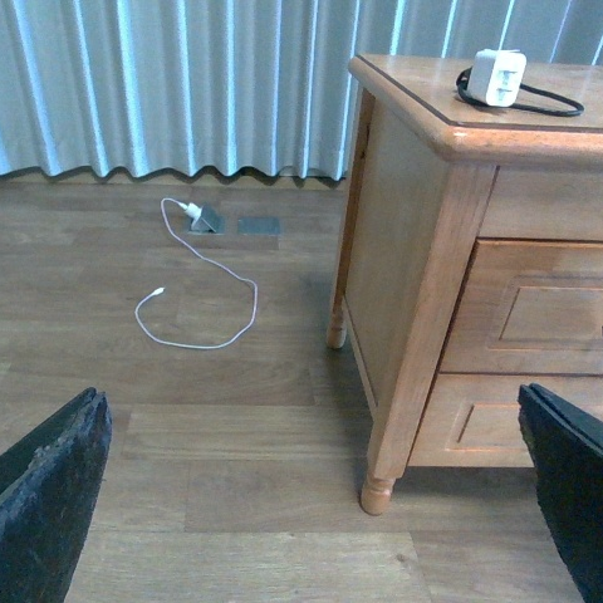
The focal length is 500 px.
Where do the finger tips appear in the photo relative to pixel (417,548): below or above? The finger tips appear above pixel (417,548) in the photo.
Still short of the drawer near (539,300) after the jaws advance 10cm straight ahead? yes
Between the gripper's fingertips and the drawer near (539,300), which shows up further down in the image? In the image, the gripper's fingertips appear further down.
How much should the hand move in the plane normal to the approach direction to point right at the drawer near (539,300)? Move 25.4cm to the right and 16.0cm down.
